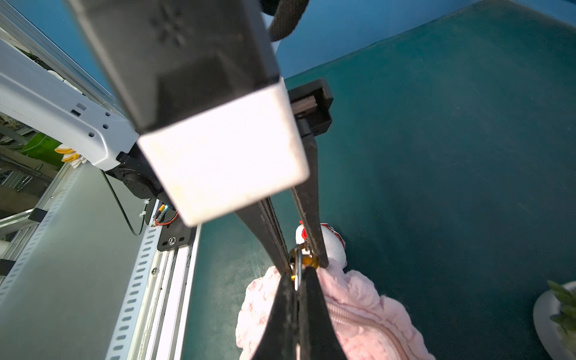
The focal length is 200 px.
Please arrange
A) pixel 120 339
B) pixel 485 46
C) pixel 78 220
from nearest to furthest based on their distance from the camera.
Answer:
1. pixel 120 339
2. pixel 485 46
3. pixel 78 220

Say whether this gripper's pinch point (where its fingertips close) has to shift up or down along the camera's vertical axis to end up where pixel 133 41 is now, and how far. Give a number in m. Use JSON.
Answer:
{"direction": "up", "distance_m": 0.077}

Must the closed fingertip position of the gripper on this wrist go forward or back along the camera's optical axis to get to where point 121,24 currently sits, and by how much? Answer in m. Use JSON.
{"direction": "back", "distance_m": 0.051}

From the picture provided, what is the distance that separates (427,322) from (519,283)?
10.0 centimetres

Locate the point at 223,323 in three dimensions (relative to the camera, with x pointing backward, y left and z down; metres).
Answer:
(-0.277, 0.088, 0.194)

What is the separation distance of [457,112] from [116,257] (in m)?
0.68

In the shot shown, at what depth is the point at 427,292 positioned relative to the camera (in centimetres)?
22.7

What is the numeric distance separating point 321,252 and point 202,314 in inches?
10.44

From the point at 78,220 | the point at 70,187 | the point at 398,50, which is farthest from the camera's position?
the point at 70,187

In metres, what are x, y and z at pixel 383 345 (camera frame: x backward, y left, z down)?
(-0.126, -0.060, 0.101)

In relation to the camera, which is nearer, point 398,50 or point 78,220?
point 398,50

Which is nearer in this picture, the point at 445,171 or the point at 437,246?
the point at 437,246

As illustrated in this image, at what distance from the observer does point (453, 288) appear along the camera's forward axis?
0.22 m

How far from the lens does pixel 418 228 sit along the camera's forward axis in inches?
10.39

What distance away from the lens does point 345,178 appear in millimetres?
336

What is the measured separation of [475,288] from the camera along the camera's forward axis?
0.22 metres

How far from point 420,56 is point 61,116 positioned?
1.993ft

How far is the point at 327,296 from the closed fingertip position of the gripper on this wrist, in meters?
0.05

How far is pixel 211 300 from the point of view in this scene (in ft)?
0.98

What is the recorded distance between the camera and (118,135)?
264 mm

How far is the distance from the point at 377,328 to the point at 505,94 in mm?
411

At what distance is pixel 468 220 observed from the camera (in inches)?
9.87

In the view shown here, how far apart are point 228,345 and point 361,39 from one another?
639 mm

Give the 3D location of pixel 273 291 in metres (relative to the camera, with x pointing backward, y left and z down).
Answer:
(-0.148, 0.010, 0.082)

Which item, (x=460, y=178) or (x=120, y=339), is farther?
(x=120, y=339)

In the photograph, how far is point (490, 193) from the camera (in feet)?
0.85

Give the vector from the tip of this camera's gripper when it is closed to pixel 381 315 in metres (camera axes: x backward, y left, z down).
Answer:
(-0.038, -0.056, 0.037)
